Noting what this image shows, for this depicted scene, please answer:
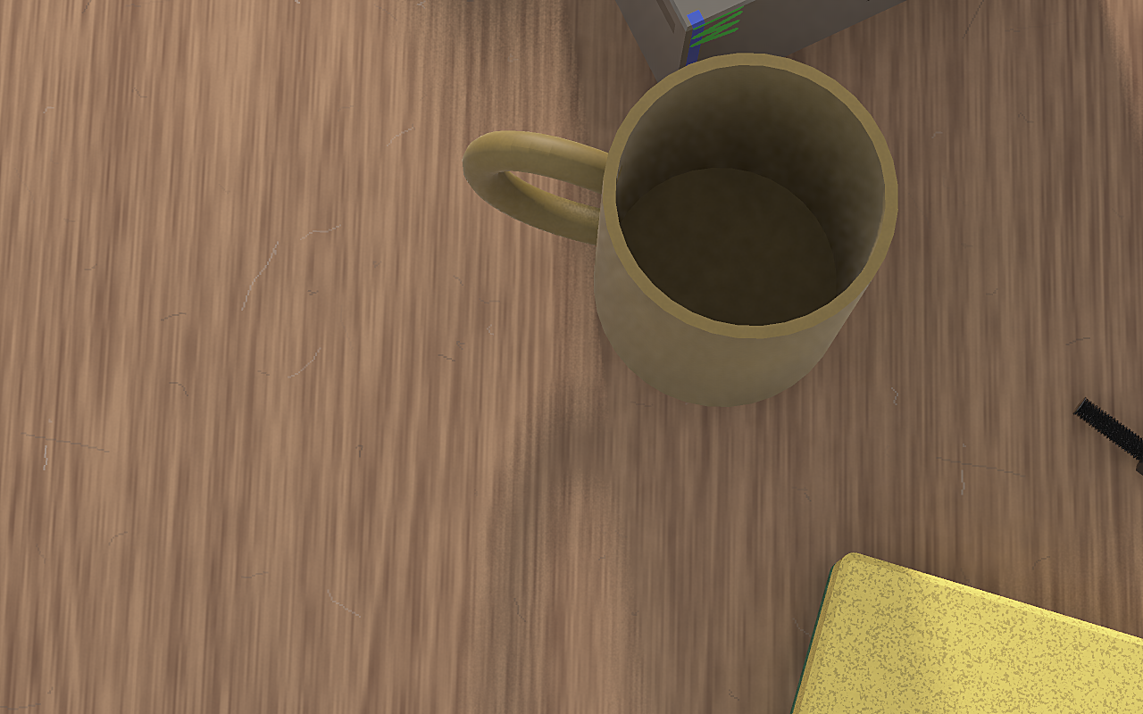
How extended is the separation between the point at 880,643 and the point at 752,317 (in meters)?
0.095

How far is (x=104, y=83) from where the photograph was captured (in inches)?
23.86

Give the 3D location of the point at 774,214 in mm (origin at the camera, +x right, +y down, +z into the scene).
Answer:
(55, -39, 597)

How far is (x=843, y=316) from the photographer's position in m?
0.521

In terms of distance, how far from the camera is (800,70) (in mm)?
515

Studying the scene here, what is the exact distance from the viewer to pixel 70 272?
0.595 meters

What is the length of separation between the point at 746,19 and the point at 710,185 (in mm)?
56

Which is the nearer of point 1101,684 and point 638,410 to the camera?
point 1101,684

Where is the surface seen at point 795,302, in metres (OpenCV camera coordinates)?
(0.060, -0.015, 0.592)

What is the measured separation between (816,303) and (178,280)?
17.3cm

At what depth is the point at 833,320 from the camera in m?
0.514

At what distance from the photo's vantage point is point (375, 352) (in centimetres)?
59.2

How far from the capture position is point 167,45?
60.8cm

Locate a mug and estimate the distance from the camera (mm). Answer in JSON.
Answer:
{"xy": [716, 221], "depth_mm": 596}

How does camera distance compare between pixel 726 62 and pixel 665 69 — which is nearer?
pixel 726 62

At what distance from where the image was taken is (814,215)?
0.597m

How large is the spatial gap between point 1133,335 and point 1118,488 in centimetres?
4.2
